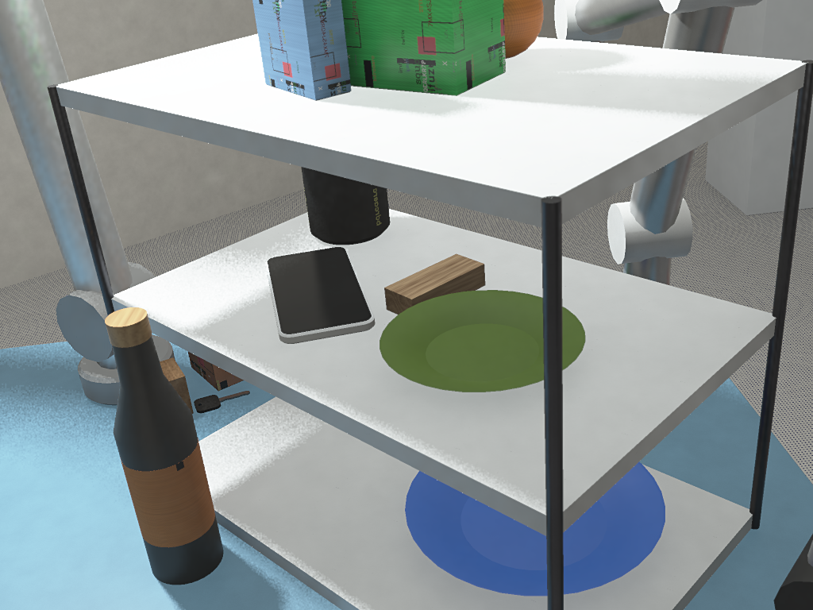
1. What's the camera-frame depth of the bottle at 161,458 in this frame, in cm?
about 68.1 cm
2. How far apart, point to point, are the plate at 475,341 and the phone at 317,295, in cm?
about 14.6 cm
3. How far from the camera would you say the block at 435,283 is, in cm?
about 70.2 cm
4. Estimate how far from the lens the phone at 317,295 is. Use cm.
about 72.4 cm
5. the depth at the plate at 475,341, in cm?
about 64.8 cm
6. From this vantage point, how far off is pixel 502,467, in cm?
about 52.4 cm
